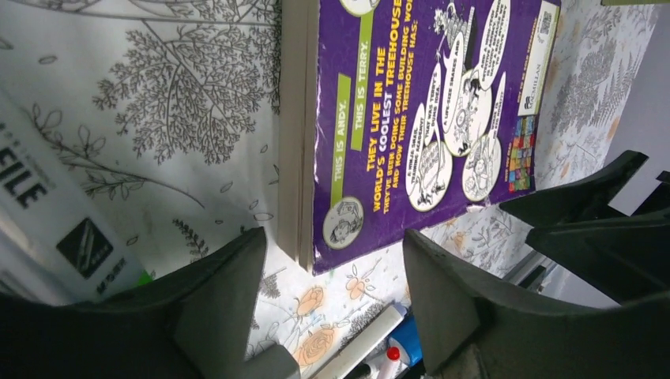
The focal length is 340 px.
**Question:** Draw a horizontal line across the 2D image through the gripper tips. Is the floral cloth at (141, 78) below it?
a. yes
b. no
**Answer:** b.

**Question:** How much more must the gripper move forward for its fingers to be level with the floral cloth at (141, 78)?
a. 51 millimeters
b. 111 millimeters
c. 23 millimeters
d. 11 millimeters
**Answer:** d.

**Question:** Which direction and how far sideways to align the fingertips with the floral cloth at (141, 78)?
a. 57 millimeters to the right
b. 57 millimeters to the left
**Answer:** b.

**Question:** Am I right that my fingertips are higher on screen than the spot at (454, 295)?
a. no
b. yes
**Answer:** b.

